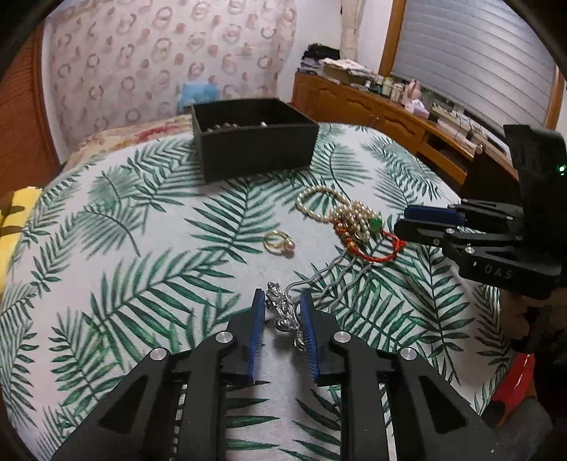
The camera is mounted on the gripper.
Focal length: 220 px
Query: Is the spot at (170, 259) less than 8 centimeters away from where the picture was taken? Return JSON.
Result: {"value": false}
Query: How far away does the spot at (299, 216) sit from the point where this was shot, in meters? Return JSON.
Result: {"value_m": 0.194}
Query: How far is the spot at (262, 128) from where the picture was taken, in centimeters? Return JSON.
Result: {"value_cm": 18.6}
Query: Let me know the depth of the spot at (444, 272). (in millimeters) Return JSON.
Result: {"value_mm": 174}
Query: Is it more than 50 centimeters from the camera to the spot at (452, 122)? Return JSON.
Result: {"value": true}
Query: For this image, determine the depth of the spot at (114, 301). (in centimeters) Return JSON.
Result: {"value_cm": 11.8}
